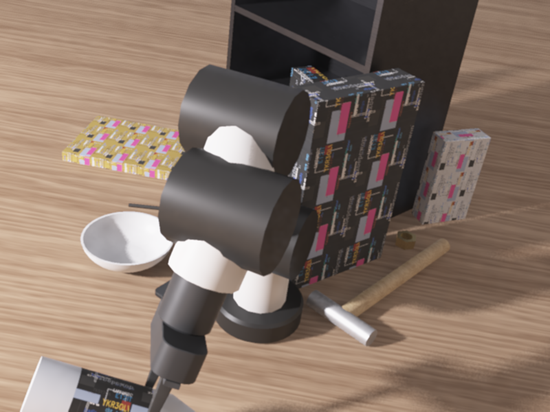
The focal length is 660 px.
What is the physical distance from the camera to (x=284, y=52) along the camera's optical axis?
4.233 ft

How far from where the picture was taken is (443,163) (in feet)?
3.759

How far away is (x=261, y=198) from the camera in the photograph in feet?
1.921

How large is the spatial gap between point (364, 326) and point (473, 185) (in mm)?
421

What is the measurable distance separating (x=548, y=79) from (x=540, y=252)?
96.8cm

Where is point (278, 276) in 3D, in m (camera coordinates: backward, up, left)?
(-0.882, -0.094, -0.004)

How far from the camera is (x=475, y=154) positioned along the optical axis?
3.818ft

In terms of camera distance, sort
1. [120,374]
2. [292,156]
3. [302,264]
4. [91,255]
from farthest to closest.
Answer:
[91,255] → [302,264] → [120,374] → [292,156]

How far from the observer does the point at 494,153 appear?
4.924ft

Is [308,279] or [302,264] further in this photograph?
[308,279]

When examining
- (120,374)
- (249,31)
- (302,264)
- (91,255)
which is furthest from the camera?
(249,31)

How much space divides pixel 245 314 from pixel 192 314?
283mm

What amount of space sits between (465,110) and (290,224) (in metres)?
1.179

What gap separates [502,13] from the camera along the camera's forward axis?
255.6cm

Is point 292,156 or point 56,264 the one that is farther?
point 56,264

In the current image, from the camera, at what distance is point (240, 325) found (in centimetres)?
89.3

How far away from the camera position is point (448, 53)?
1081 millimetres

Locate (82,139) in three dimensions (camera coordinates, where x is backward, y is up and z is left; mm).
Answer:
(-1300, 132, 379)

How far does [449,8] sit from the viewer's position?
1022mm

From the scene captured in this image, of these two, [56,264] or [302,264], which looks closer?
[302,264]

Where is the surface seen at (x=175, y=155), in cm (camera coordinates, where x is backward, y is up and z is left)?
(-128.7, 9.8, 19.3)

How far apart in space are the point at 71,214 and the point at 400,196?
1.896 feet

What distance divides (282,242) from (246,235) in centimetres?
6.6
